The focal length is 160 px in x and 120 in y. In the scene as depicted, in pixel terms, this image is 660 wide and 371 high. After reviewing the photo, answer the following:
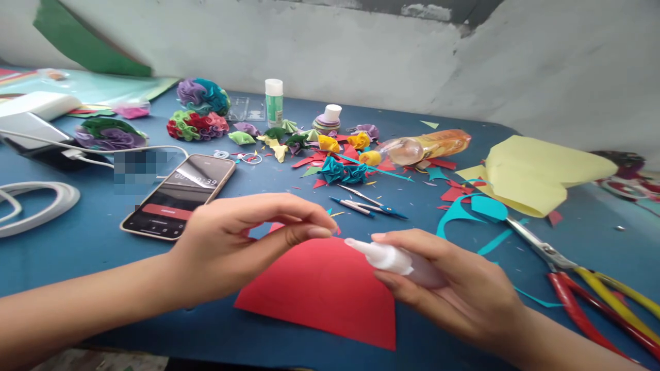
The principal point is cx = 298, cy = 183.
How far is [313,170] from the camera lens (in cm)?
27.6

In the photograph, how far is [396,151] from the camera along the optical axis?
13.04 inches

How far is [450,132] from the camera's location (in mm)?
282

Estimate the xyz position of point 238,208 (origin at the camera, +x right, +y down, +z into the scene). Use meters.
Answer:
(-0.031, 0.017, 0.085)

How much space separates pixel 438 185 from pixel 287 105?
16.18 inches

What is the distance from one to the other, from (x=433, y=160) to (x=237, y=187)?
1.191ft

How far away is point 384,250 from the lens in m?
0.110

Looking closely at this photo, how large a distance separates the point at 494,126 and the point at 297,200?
2.184 feet

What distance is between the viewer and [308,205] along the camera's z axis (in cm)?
9.3

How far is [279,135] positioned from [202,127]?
137mm

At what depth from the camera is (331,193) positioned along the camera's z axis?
0.813 ft

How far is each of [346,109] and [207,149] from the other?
14.59 inches

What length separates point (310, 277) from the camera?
0.168 metres

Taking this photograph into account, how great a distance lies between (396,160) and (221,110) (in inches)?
14.07

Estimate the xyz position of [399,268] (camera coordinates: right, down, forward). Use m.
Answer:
(0.066, 0.073, 0.106)

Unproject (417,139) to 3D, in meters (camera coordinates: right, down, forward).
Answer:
(0.190, -0.093, 0.259)

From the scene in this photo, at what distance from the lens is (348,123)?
1.269 ft

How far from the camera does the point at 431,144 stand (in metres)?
0.260
